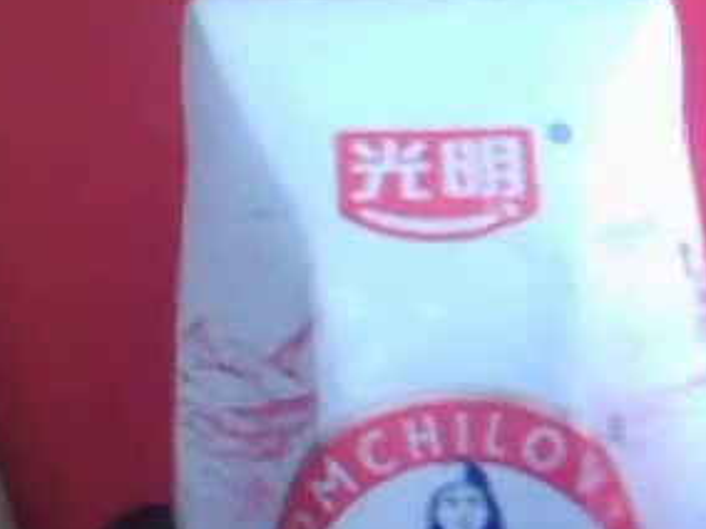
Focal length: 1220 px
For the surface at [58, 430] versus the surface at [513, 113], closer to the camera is the surface at [513, 113].
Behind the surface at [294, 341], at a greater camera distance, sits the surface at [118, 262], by 0.052 m.
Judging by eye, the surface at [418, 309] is 0.098 m from the camera.
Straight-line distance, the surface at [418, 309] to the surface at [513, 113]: 0.020 m.
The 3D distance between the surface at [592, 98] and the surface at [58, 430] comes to 0.076 m.
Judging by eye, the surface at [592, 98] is 0.108 m from the camera.
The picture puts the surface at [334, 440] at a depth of 0.095 m.
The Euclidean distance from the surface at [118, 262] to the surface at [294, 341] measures 0.057 m.
